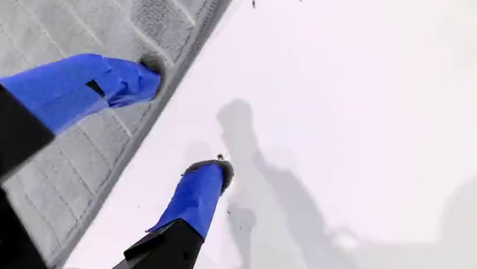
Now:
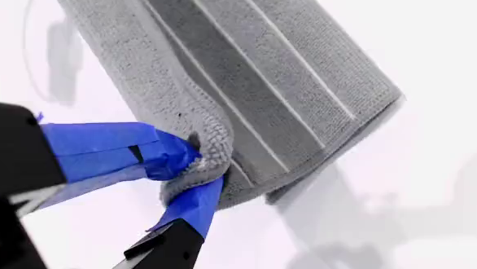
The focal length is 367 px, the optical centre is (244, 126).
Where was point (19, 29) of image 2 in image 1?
out of view
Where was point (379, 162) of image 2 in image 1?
hidden
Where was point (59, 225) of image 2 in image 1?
out of view
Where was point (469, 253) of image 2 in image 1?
out of view
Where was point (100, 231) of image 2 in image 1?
out of view
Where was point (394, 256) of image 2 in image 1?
out of view
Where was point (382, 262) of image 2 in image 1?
out of view
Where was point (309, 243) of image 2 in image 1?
out of view
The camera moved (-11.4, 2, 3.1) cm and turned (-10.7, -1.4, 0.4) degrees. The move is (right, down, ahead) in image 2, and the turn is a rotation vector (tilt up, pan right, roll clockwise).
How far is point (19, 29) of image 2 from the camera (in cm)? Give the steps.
In image 1: out of view, so can't triangulate
Depth by eye ≈ 31.4 cm
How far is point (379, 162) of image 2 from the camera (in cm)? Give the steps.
In image 1: hidden, so can't triangulate
Depth by eye ≈ 17.4 cm
